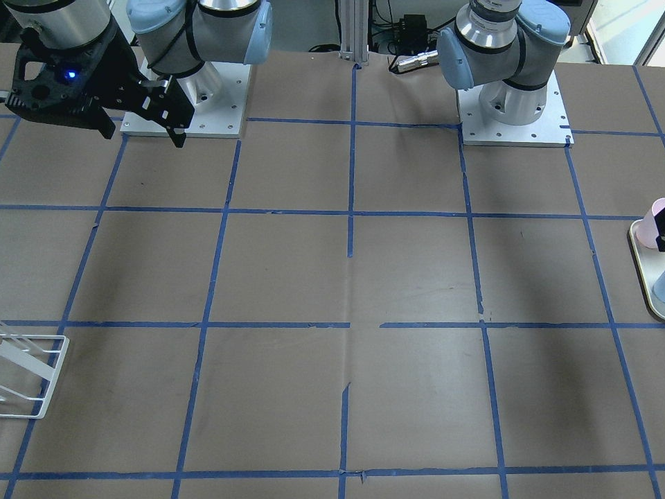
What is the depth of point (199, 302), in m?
0.860
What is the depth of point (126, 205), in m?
0.951
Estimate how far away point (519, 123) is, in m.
1.092
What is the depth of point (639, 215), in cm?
98.5
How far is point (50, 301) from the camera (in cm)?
85.1
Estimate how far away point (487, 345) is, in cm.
84.6
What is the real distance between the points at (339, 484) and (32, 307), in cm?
61.2
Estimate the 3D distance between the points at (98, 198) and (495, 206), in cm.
79.8
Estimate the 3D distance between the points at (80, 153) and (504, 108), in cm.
91.5
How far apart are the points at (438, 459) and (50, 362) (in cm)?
65.0
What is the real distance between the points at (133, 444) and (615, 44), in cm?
277.3
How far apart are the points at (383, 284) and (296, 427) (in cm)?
28.9
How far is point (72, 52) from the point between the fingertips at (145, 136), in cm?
17.3
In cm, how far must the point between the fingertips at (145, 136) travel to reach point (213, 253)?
33.5
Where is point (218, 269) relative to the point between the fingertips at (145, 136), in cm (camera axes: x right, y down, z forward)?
-0.8, 17.8, 28.6
